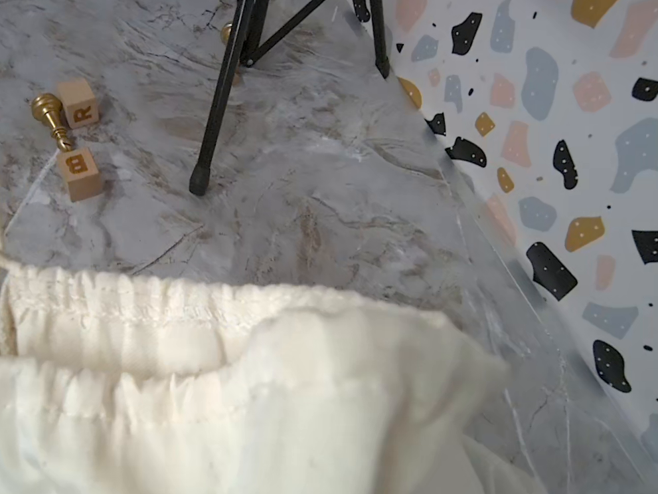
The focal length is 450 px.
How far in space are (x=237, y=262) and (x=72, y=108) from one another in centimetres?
21.0

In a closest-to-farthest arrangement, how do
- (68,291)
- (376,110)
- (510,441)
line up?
(68,291) → (510,441) → (376,110)

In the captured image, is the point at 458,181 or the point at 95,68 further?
the point at 458,181

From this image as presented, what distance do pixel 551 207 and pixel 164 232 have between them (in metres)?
0.381

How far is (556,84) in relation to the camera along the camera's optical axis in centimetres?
48.6

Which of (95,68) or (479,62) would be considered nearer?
(95,68)

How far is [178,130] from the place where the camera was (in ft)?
1.488

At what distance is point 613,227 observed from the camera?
0.475 meters

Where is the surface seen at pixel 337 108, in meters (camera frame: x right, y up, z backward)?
(0.003, 0.146, -0.546)

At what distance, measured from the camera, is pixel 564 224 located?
506 mm

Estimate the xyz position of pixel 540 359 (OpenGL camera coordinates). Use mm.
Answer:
(190, -102, -476)

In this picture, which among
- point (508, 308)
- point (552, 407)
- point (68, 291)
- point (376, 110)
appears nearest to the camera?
point (68, 291)

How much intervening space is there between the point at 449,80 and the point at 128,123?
1.190ft

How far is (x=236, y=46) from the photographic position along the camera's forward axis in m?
0.379

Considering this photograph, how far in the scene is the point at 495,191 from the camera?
55.2 cm

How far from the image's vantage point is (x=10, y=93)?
0.402m

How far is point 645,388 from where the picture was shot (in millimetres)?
480

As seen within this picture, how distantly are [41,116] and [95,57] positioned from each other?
0.356 ft

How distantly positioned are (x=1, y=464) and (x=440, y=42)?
572mm

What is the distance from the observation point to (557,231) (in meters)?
0.513

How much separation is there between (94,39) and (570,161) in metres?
0.498

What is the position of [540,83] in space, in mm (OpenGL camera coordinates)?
(187, 140, -497)

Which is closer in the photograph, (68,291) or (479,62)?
(68,291)
